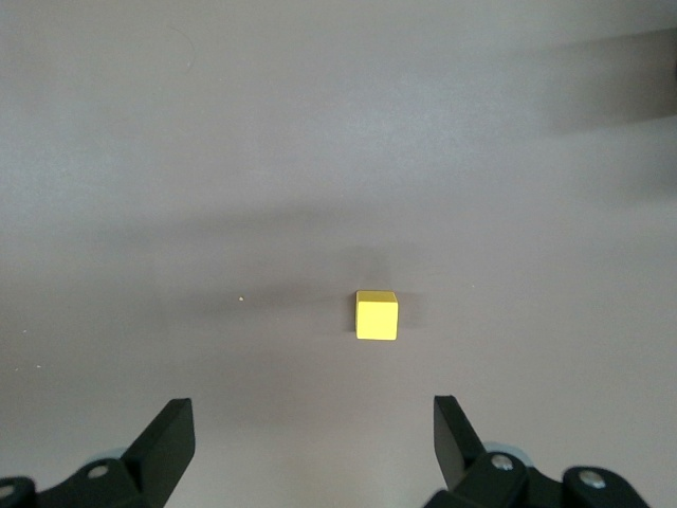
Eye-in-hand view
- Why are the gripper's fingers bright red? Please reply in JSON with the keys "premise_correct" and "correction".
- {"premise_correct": false, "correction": "The gripper's fingers are black, not bright red."}
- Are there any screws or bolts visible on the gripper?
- Yes, there are.
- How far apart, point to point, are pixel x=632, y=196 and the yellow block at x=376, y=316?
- 36.1 cm
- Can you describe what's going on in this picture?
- A small yellow block sits by itself on a plain, smooth grey surface. Two black gripper fingers reach in from the bottom edge, one on the left and one on the right. Soft shadows fall across the surface, with a darker one at the upper right.
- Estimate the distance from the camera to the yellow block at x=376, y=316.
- 51.2 cm
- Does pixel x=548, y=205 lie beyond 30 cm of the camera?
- yes
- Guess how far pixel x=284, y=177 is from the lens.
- 52.0 cm
